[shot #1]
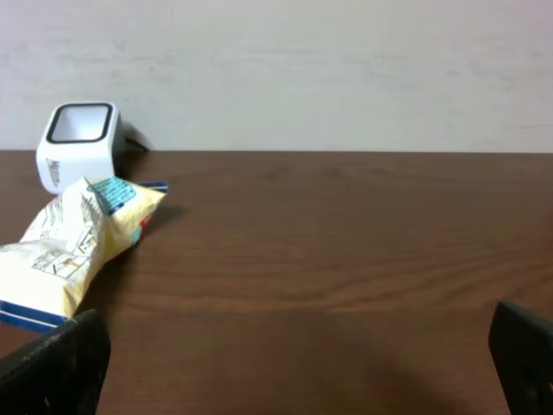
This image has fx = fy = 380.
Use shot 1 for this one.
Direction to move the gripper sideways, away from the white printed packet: right.
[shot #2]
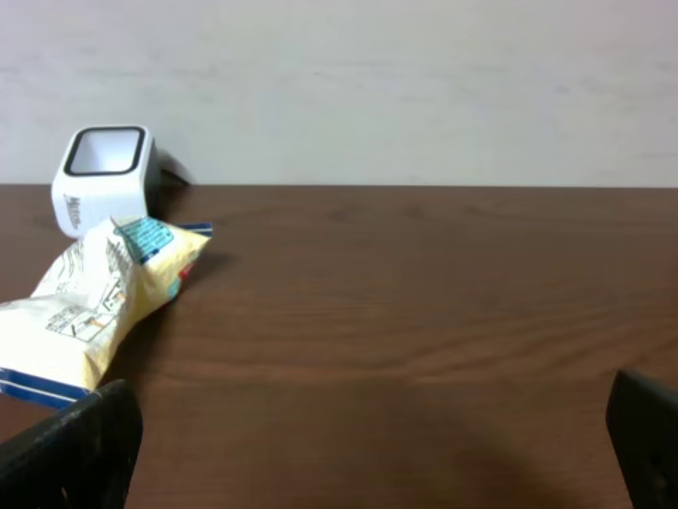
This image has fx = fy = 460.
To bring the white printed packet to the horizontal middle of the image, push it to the right.
